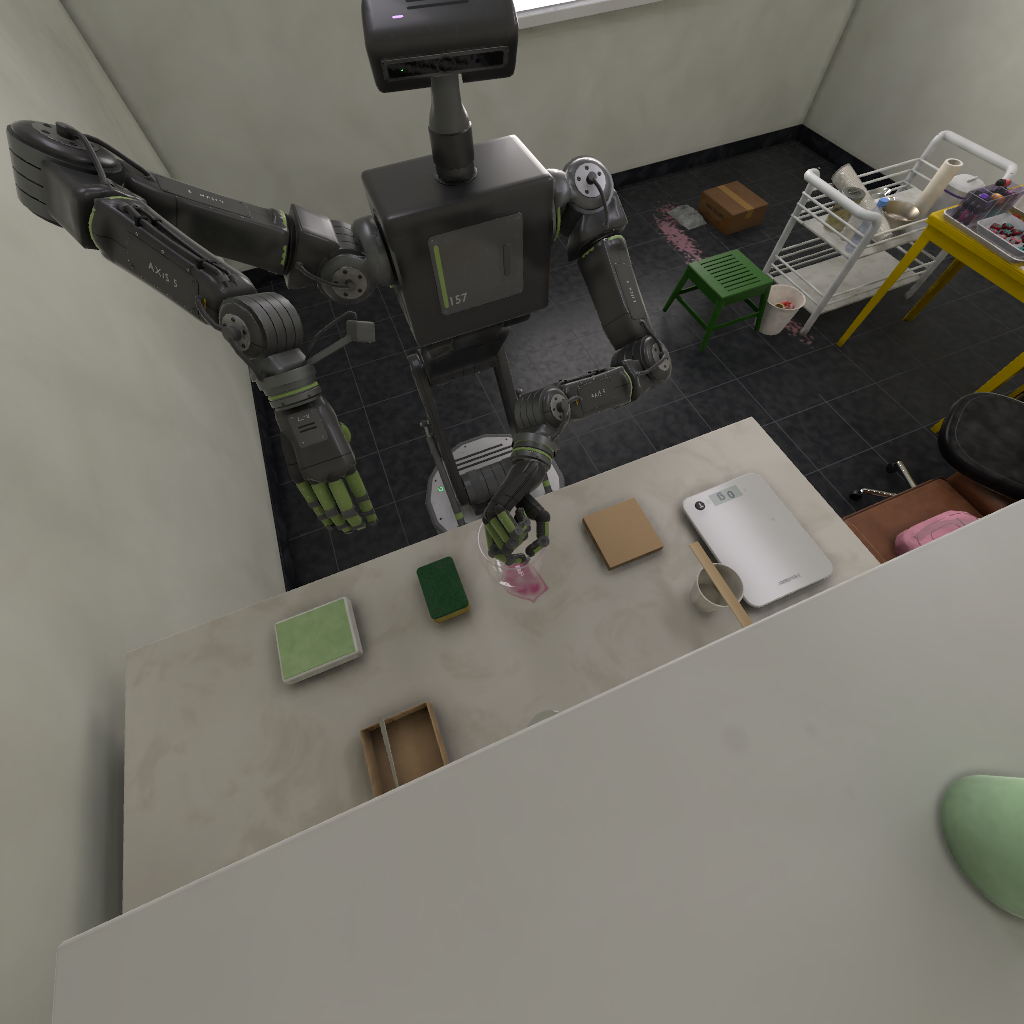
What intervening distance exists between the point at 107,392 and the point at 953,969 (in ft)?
4.97

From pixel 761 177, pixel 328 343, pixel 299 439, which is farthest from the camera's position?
pixel 761 177

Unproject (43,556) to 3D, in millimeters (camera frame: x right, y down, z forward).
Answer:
(-778, 74, 724)

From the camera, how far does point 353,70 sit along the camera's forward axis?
6.676 ft

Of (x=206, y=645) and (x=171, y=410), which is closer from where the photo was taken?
(x=206, y=645)

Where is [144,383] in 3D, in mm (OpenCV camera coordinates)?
(-1019, -356, 1210)

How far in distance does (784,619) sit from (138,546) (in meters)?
1.20

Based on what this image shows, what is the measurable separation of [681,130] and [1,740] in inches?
157.53

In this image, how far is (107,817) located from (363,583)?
0.51 meters

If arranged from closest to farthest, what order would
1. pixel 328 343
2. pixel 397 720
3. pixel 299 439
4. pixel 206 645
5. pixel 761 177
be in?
1. pixel 299 439
2. pixel 397 720
3. pixel 206 645
4. pixel 328 343
5. pixel 761 177

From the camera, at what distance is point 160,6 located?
66.50 inches

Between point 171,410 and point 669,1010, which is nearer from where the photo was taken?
point 669,1010

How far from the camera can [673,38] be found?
2411mm

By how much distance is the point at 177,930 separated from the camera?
20.4 centimetres

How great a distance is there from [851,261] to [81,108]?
296.3cm

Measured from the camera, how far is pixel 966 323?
2264mm

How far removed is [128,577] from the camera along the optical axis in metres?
0.89

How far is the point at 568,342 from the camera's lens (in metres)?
2.30

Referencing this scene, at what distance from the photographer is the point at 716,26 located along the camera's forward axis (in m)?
2.44

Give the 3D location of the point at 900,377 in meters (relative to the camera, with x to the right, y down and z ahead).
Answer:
(1.879, -0.650, 2.109)

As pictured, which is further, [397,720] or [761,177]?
[761,177]

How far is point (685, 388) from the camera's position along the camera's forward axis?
6.966ft

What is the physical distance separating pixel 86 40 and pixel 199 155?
1.432ft
